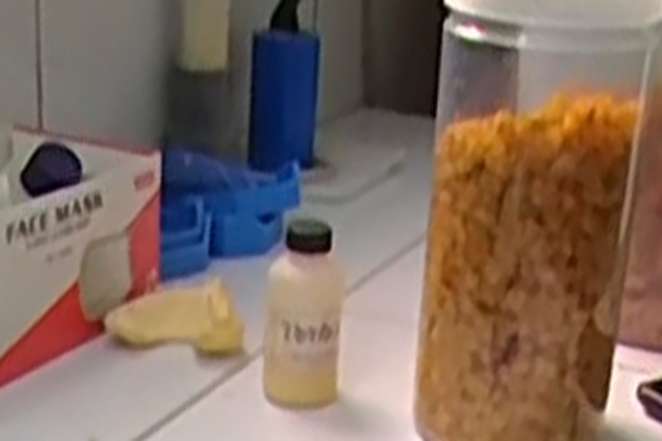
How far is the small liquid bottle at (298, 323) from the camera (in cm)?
66.3
